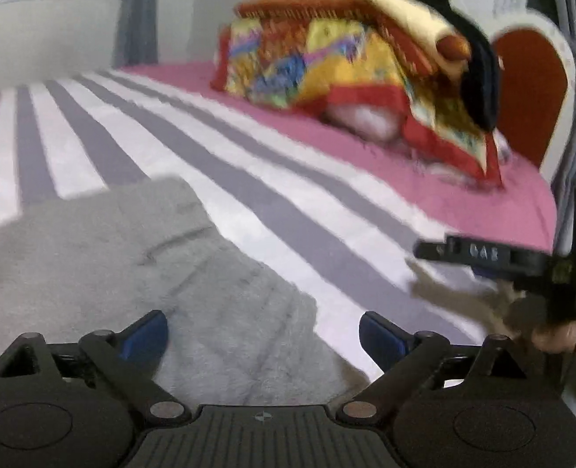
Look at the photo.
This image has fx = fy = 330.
camera range to pixel x=93, y=39: 1.34 metres
pixel x=427, y=312 z-depth: 0.25 metres
sensor-to-pixel x=231, y=160 distance: 0.42 metres
depth of pixel x=22, y=117: 0.46 metres
distant one of pixel x=198, y=107, pixel x=124, y=123: pixel x=198, y=107
distance between pixel x=305, y=239 and pixel x=231, y=160: 0.18 metres
line length pixel x=22, y=117 to pixel x=427, y=312: 0.74 metres
